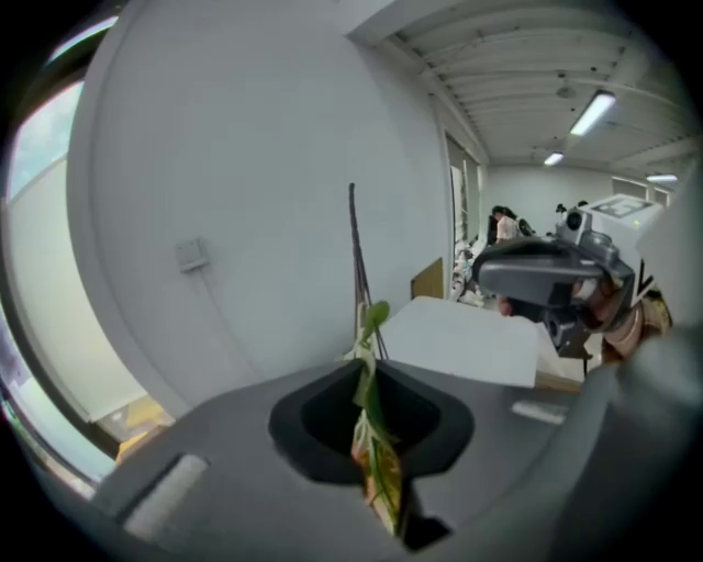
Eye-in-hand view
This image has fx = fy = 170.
How do the surface at column 444, row 335 and the surface at column 412, row 313 compare, which is closer to the camera?
Answer:
surface at column 444, row 335
Is the camera more than 1m away from the surface at column 297, row 368? (yes/no)
Answer:
No.
Which is the closer of the two, the surface at column 489, row 361 or the surface at column 448, row 328?
Answer:
surface at column 489, row 361
What's the z-distance of the surface at column 423, row 318 from the camera in metres? Leave out the unit.
Answer:
0.694
what is distance of the surface at column 205, row 259 to the camera
Use metres. Leave out the unit.
Answer:
0.384
